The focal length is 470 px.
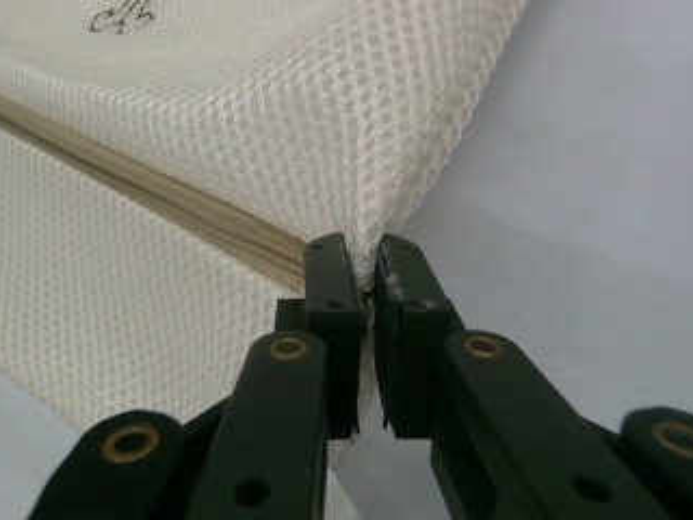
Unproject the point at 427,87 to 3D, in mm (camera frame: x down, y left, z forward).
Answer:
(-43, -20, 118)

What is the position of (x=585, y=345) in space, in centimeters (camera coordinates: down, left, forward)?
(2.6, -7.1, 14.2)

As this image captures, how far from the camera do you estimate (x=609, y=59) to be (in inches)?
6.69

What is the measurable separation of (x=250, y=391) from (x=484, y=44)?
12.0 cm

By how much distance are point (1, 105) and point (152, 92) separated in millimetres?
90

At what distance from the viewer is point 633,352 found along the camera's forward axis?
5.47 inches

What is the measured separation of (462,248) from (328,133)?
67 millimetres

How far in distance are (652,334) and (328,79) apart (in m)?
0.12

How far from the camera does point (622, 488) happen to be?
47 mm

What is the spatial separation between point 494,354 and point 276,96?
8.6 centimetres

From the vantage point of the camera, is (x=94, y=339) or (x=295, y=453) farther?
(x=94, y=339)

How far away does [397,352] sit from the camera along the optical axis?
0.08 m

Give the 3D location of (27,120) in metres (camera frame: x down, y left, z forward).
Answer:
(-0.057, 0.129, 0.185)

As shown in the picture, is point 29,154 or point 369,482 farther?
point 29,154

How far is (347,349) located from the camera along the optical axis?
0.256ft

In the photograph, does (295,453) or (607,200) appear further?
(607,200)

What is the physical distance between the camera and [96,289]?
0.16 metres

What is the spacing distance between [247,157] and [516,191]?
9.1 cm

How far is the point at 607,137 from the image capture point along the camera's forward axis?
0.16 m

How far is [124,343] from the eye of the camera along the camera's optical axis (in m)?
0.15

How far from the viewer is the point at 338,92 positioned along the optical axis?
0.11 m

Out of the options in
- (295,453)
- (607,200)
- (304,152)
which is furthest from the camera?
(607,200)

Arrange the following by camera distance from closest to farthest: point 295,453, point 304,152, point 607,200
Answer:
1. point 295,453
2. point 304,152
3. point 607,200
